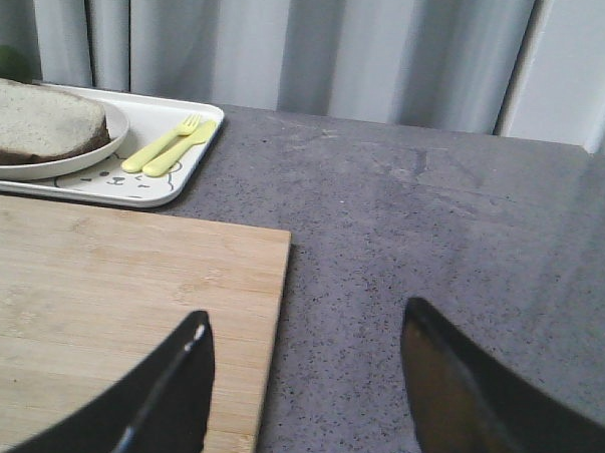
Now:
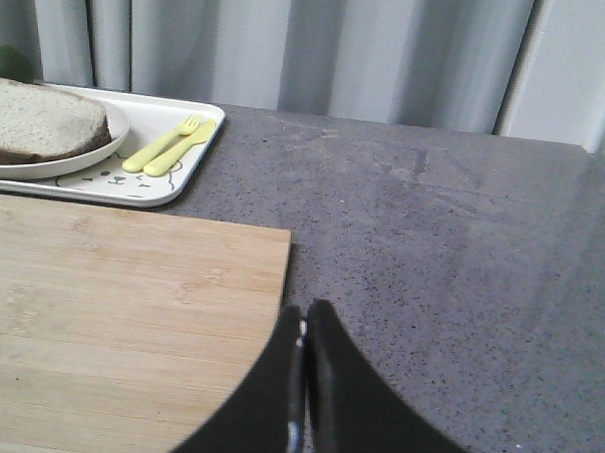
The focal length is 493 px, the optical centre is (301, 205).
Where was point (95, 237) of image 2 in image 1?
[94, 237]
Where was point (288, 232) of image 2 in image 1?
[288, 232]
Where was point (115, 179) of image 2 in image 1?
[115, 180]
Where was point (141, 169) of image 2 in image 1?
[141, 170]
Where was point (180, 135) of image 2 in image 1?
[179, 136]
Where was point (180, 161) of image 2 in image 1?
[179, 162]
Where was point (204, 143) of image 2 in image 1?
[203, 144]
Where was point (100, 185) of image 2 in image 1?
[99, 186]
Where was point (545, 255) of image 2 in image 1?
[545, 255]
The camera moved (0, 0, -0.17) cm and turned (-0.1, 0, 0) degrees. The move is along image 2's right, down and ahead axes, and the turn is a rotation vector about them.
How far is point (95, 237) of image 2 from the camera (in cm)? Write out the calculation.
Same point in image 1: (94, 237)
Lens distortion: small
Without the rotation = (94, 237) rotated by (0.1, 0, 0) degrees = (94, 236)
Disparity in x = 94 - 95 = -1 px, too small to triangulate
Depth by eye: about 40.0 cm
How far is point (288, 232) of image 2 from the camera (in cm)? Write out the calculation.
Same point in image 1: (288, 232)
Lens distortion: small
Without the rotation = (288, 232) rotated by (0.1, 0, 0) degrees = (288, 231)
Disparity in y = 231 - 232 = -1 px, too small to triangulate
Depth by eye: about 43.2 cm
